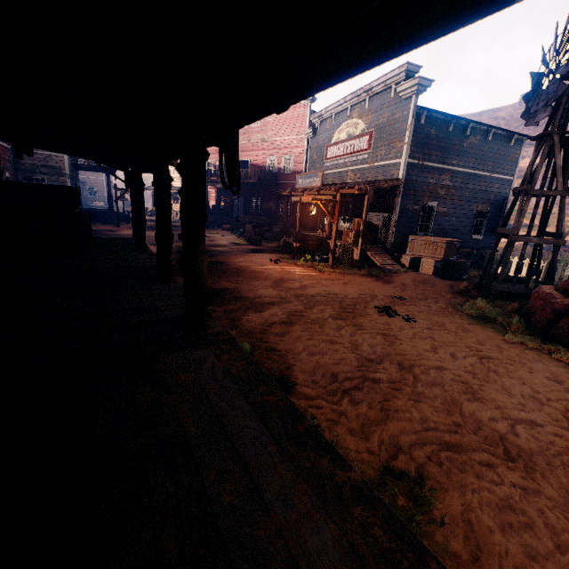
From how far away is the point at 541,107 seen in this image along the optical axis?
8578 mm

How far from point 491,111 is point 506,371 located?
84.2m

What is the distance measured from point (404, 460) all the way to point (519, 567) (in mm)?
1068

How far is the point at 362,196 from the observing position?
15719 mm

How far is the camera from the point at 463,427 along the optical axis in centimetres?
373

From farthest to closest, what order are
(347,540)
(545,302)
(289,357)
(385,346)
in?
(545,302) → (385,346) → (289,357) → (347,540)

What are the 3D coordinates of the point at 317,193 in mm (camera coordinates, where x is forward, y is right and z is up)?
(16109, 1888, 5160)

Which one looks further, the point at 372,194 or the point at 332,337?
the point at 372,194

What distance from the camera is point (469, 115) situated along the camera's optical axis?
67.2 meters

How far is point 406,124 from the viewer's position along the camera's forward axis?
12.7m

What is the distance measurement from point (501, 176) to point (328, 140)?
401 inches

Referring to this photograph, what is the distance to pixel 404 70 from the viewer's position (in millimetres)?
12414

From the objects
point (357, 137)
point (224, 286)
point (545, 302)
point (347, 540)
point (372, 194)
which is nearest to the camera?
point (347, 540)

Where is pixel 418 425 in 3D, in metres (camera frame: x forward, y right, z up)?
(3.69, 1.73, -1.83)

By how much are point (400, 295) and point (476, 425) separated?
615 cm

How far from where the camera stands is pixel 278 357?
5039 mm

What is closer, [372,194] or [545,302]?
[545,302]

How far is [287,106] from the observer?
2309 mm

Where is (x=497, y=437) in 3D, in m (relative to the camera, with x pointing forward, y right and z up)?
(3.54, 2.65, -1.91)

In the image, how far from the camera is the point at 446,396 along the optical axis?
4.30 metres

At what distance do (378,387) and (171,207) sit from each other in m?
4.88

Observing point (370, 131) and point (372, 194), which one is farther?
point (370, 131)

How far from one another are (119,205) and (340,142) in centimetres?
6077
